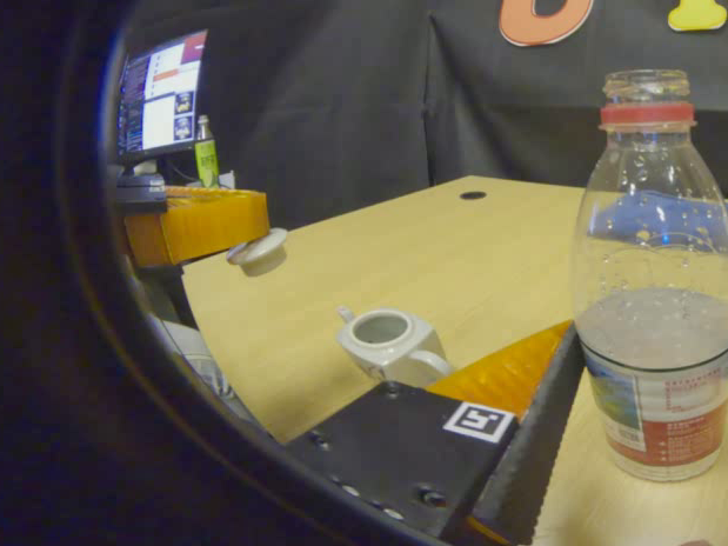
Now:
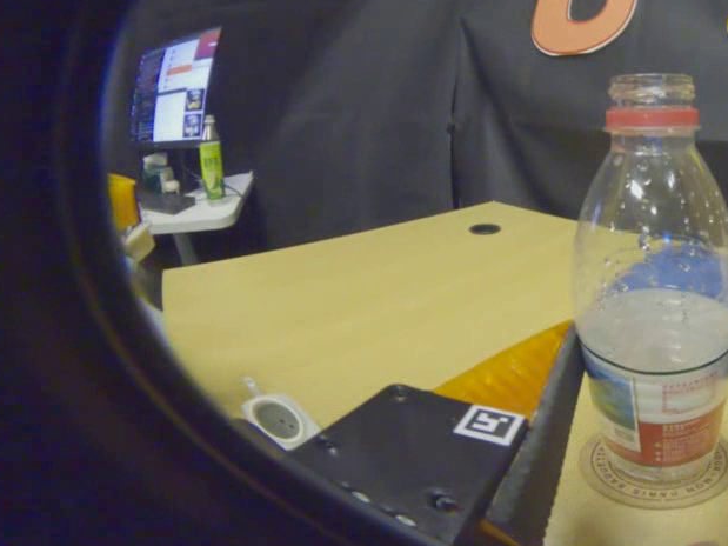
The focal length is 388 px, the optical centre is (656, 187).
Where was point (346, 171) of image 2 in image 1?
[331, 158]
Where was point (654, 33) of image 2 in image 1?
[608, 26]
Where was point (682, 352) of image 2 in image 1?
moved
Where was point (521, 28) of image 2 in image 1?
[489, 22]
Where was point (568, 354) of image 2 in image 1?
on the gripper
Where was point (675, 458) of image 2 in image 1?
moved
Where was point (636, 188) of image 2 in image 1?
moved
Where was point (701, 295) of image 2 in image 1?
moved
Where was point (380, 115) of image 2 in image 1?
[363, 104]
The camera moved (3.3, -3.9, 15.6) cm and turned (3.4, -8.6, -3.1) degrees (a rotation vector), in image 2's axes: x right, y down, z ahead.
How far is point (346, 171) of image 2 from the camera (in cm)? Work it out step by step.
Same point in image 1: (331, 158)
Lens distortion: too large to triangulate
Depth by eye ≈ 75.0 cm
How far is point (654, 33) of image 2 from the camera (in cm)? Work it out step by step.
Same point in image 1: (608, 26)
Lens distortion: too large to triangulate
Depth by eye ≈ 62.7 cm
